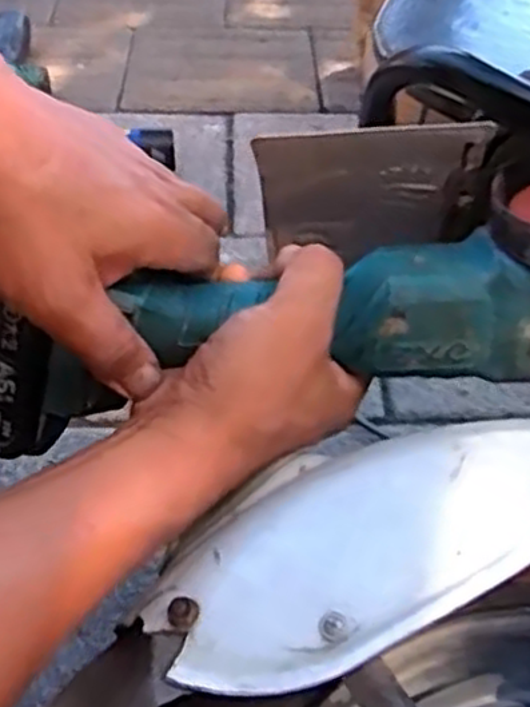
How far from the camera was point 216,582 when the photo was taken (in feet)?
1.203

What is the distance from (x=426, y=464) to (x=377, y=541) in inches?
1.57

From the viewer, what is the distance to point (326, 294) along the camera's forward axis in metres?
0.402

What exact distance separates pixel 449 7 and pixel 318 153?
0.886 feet

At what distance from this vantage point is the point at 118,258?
0.377 m

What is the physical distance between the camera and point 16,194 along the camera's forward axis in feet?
1.136

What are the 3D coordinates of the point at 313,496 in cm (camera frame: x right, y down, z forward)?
(2.0, 6.1, 38.2)

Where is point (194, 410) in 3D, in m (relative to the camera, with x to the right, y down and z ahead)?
(-0.030, 0.024, 0.381)

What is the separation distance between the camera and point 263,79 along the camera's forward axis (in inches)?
43.45

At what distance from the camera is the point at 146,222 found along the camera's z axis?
37.4 cm

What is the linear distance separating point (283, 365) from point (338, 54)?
858 mm

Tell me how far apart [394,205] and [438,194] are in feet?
0.082

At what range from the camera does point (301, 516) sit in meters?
0.378

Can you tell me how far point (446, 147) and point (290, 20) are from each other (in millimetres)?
902

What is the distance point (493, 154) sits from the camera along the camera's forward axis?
18.18 inches

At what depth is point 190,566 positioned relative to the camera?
14.77 inches

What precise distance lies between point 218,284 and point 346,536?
14.1 cm

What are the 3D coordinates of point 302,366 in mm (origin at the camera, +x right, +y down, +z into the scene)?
(17, 5, 395)
